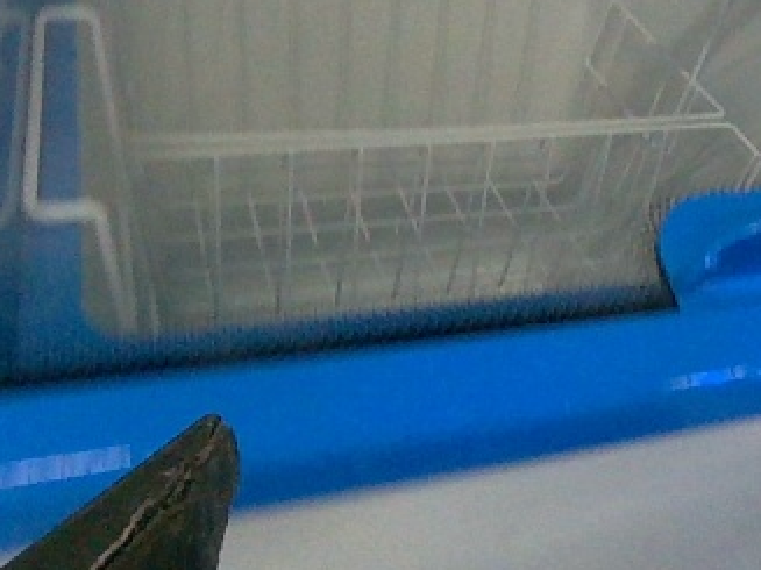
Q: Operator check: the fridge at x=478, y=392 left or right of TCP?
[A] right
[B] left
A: [B] left
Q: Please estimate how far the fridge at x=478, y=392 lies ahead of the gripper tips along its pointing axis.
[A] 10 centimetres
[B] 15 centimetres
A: [A] 10 centimetres
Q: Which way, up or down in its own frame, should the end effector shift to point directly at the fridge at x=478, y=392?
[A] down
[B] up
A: [A] down
